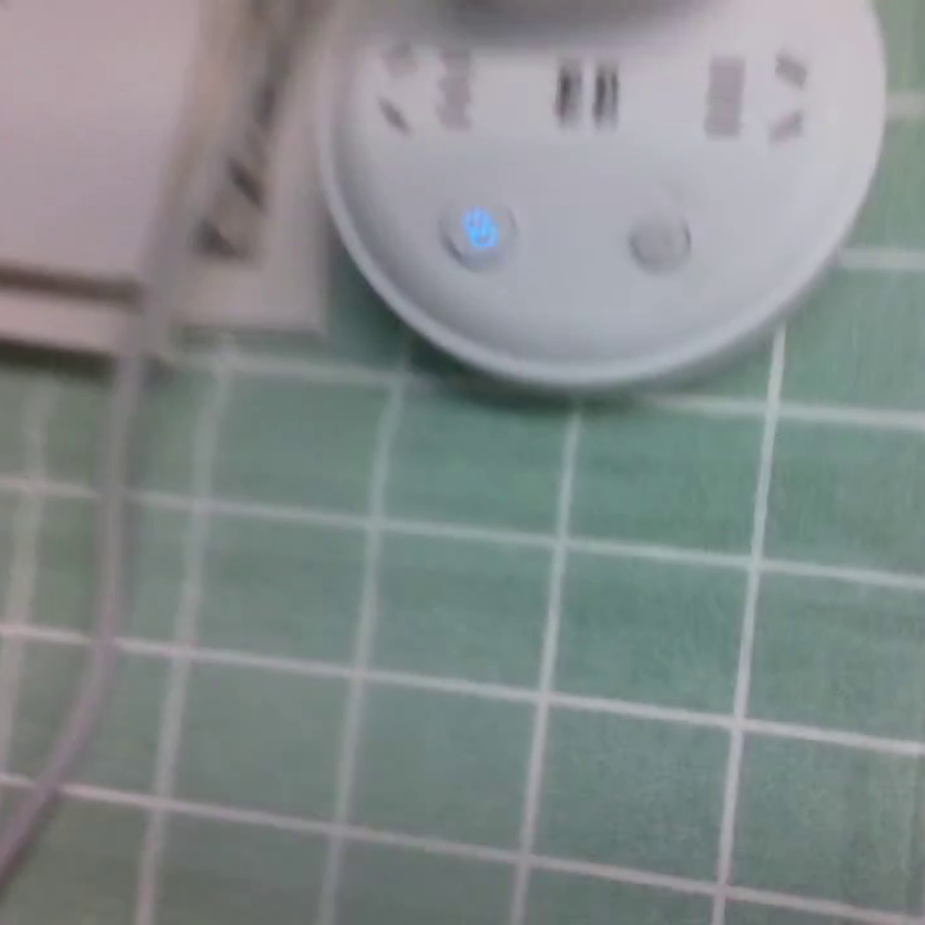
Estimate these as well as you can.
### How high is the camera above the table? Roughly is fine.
Approximately 0.29m.

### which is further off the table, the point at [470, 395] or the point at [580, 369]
The point at [580, 369].

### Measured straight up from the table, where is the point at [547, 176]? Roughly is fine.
Approximately 0.03m.

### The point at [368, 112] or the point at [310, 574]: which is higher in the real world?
The point at [368, 112].

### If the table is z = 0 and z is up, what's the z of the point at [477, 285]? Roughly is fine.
Approximately 0.03m.

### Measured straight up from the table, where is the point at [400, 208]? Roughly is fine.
Approximately 0.03m.

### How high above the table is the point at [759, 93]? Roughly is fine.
Approximately 0.03m.

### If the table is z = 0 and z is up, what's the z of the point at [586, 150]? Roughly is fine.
Approximately 0.03m.

